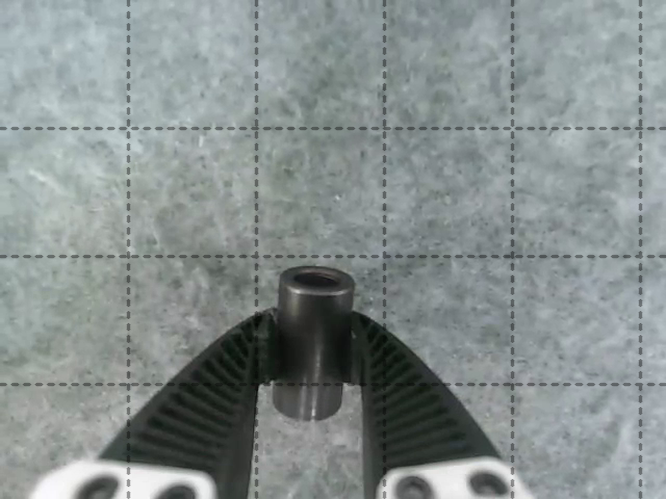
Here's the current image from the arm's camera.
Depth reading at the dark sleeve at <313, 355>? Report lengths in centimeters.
11.3 centimeters
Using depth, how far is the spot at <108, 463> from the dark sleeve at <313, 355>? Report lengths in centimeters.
4.9 centimeters
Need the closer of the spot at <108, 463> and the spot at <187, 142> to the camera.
the spot at <108, 463>
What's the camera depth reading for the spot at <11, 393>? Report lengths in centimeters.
14.9 centimeters
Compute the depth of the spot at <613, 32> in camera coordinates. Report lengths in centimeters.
11.8 centimeters
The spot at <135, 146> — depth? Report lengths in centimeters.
13.0 centimeters
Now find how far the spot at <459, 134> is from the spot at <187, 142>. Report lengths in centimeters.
7.4 centimeters
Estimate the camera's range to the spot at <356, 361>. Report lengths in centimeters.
11.4 centimeters
